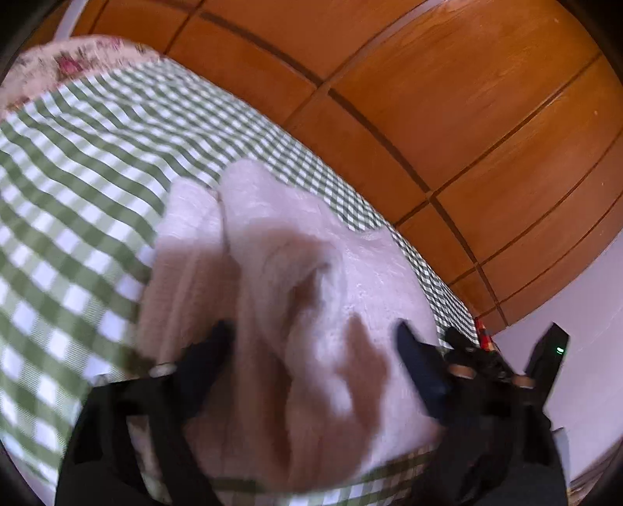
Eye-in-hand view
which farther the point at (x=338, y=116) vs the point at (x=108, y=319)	the point at (x=338, y=116)
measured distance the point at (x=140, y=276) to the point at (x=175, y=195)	0.066 meters
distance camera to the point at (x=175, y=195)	0.155 meters
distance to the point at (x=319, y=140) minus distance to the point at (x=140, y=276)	0.376 meters
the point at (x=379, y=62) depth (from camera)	0.356 meters
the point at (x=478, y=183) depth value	0.518 meters
